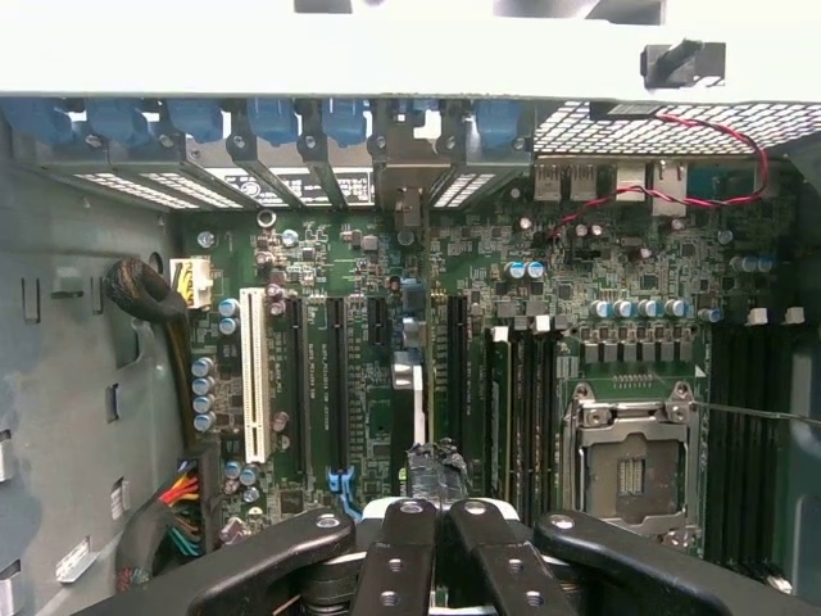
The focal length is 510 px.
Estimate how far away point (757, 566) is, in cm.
27.6
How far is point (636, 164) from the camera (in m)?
0.23
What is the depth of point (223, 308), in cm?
24.9
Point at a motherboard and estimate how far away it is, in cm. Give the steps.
Pixel: (526, 339)
Edges: (193, 342), (712, 361)
Span in pixels = sqrt((712 - 193)^2 + (361 - 342)^2) = 519 px
Physical span ≈ 27.4 cm
Distance = focal length * physical span / span in pixels = 510 * 27.4 / 519 = 26.9 cm
